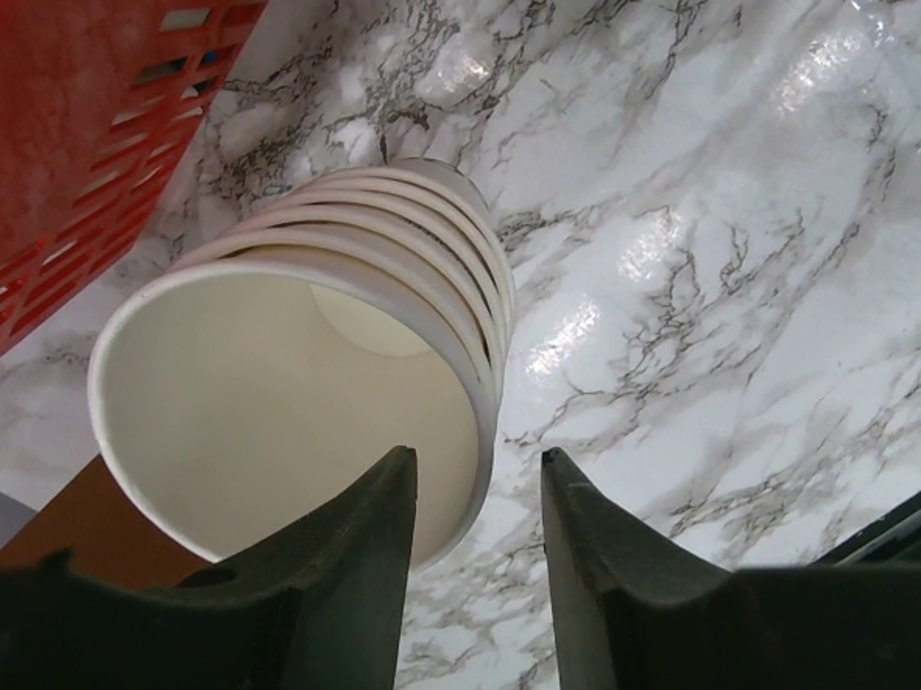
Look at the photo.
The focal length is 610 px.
### Need the left-right offset of the red basket @ (109, 81) wrt the fingertips. Report lengths in mm. Tell me briefly.
The TCP must translate sideways to align with the red basket @ (109, 81), by 99 mm left.

### What's the distance from my viewpoint to the red basket @ (109, 81) (mm)? Tell me briefly.
The camera is separated from the red basket @ (109, 81) by 162 mm.

